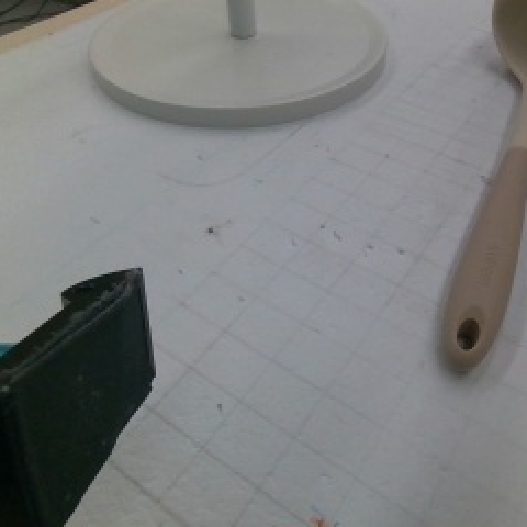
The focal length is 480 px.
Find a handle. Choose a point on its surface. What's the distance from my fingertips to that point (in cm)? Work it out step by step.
Where the fingertips would meet: at (367, 295), depth ≈ 11.4 cm
Handle: at (484, 275), depth ≈ 19.3 cm
Ahead = object depth - fingertip depth = 19.3 - 11.4 = 7.9 cm
Right of the fingertips ≈ 5.4 cm
Down from the fingertips ≈ -0.3 cm
Distance = sqrt(ahead^2 + right^2 + down^2) = sqrt(7.9^2 + 5.4^2 + (-0.3)^2) = 9.6 cm
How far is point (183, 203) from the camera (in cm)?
24.0
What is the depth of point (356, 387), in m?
0.175
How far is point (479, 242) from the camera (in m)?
0.209
